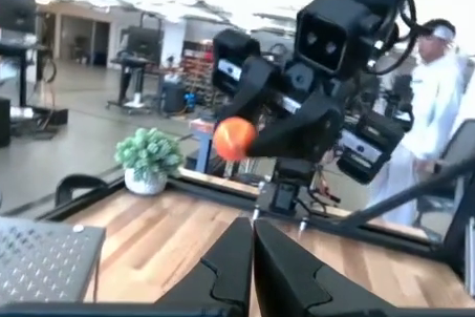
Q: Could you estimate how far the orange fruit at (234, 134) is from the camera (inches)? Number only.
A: 9.5
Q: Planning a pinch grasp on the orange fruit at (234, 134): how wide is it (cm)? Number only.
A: 2.8
